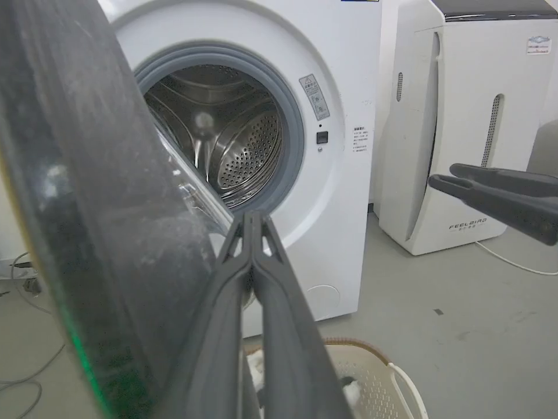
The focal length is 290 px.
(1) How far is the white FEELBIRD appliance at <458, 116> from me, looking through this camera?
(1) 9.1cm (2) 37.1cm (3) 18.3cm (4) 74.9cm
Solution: (4) 74.9cm
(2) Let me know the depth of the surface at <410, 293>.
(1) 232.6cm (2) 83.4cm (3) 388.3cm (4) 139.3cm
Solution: (2) 83.4cm
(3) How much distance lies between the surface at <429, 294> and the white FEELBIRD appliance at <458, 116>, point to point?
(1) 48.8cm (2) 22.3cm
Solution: (1) 48.8cm
